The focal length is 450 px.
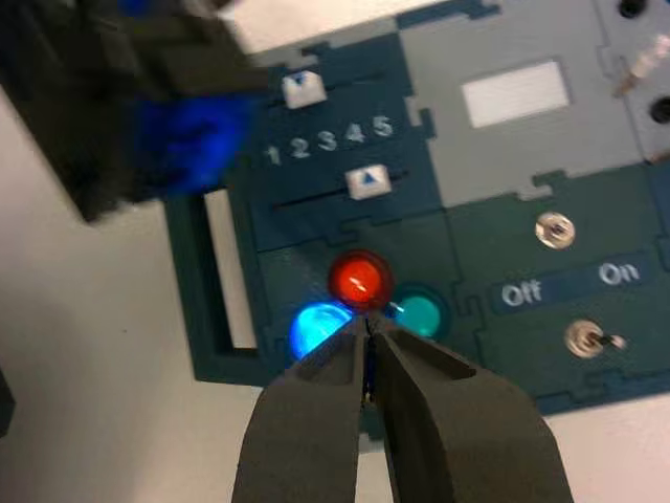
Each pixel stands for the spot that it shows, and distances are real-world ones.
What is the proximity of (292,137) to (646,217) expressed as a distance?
17.8 centimetres

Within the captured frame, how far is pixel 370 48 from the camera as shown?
234 mm

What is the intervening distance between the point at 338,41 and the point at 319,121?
0.147 ft

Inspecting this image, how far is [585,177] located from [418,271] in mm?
93

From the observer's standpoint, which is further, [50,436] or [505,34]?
[50,436]

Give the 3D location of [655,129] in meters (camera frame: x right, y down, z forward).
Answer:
(0.155, -0.059, 0.213)

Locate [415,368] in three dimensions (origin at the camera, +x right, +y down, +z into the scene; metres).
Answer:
(0.017, 0.025, 0.094)

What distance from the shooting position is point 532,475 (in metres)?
0.069

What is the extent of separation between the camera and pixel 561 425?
28.3 cm

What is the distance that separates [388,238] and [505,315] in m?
0.067

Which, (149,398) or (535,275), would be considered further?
(149,398)

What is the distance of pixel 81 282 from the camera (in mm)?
337

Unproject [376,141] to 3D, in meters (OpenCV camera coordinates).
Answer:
(0.021, -0.056, 0.229)

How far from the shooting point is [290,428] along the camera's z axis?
0.072 metres

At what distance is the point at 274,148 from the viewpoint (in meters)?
0.236

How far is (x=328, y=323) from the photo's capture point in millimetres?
218

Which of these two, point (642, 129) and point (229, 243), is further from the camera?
point (229, 243)

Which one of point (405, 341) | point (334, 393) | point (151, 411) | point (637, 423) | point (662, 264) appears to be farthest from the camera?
point (151, 411)

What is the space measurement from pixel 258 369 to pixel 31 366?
223 mm

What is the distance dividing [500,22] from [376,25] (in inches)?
2.51

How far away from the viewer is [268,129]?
0.779 ft

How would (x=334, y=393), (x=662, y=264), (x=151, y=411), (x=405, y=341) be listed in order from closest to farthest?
(x=334, y=393) → (x=405, y=341) → (x=662, y=264) → (x=151, y=411)

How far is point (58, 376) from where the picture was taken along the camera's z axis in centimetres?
33.4
